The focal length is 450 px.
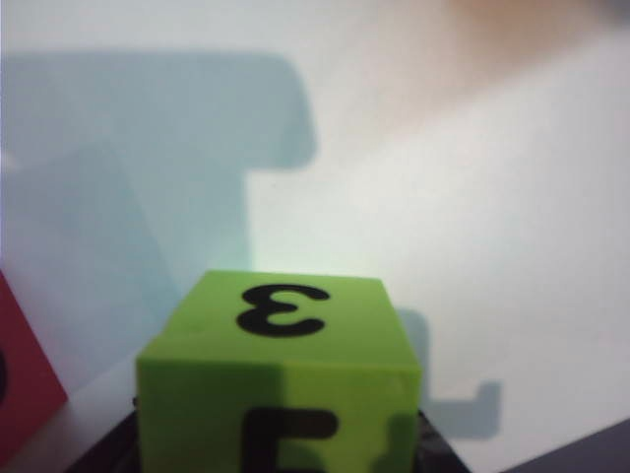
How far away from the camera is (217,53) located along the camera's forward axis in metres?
0.113

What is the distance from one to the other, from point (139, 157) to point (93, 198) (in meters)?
0.017

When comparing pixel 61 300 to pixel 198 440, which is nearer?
pixel 198 440

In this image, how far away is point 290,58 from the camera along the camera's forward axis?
11.3cm

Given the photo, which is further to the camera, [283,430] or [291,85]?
[291,85]

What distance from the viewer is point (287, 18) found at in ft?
0.365

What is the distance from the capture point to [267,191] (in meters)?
0.121

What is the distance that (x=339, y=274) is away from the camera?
126 mm

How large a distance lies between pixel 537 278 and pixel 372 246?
0.048m

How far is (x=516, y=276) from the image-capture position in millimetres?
127

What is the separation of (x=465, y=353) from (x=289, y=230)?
63mm

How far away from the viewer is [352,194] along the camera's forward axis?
12.1cm

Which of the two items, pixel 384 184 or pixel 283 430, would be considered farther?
pixel 384 184

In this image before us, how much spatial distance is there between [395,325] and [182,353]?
0.144ft

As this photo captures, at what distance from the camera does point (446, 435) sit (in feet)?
0.453

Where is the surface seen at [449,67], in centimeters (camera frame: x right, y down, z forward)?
(3.2, -4.3, 11.4)

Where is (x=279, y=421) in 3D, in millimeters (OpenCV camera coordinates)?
(-8, 32, 79)
